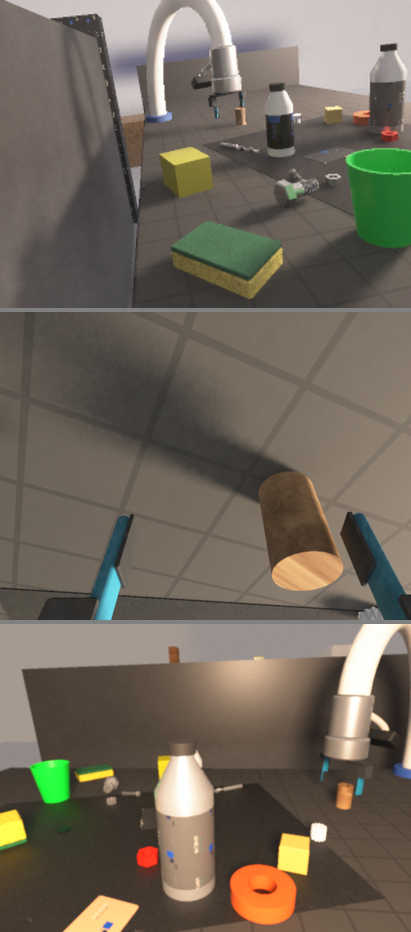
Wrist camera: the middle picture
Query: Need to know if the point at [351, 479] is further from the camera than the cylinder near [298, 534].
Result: yes
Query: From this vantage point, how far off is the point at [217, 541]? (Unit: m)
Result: 0.179 m from the camera.
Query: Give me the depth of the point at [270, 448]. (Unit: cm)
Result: 13.6 cm from the camera.
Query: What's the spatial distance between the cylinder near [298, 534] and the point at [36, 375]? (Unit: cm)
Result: It's about 11.7 cm.
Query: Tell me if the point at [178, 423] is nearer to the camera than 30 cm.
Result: yes
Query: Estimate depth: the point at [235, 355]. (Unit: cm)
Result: I'd say 10.9 cm.
